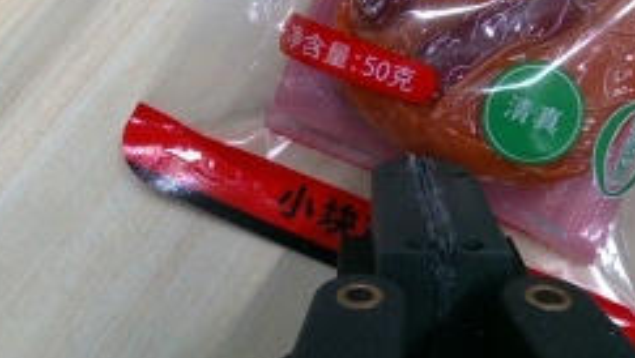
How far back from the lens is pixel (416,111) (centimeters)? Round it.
10
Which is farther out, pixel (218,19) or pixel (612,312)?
pixel (218,19)
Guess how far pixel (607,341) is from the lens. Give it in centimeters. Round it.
6
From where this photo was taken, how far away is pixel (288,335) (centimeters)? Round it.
11
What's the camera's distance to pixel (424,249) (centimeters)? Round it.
7
